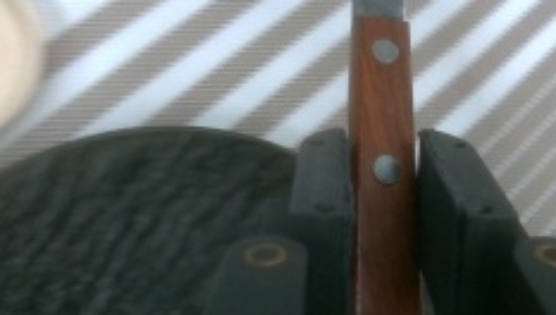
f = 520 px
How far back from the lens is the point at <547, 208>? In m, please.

Close to 0.231 metres.

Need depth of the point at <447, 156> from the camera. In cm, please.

Depth: 8.3 centimetres.

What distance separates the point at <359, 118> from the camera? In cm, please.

Its depth is about 8.8 centimetres.

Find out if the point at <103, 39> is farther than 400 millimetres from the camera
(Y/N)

N

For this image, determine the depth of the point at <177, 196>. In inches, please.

The camera is 7.5 inches from the point at <177, 196>.

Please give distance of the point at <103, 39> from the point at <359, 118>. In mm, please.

I get 147 millimetres.

